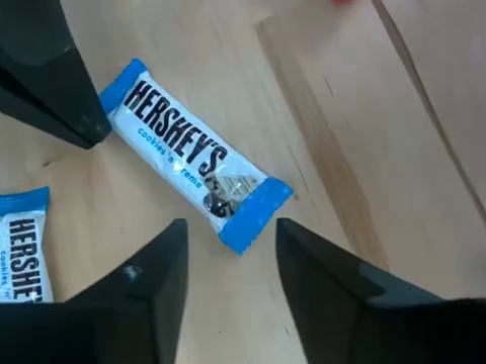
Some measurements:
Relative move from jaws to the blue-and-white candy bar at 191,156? left: 2 cm / up: 2 cm / forward: 3 cm
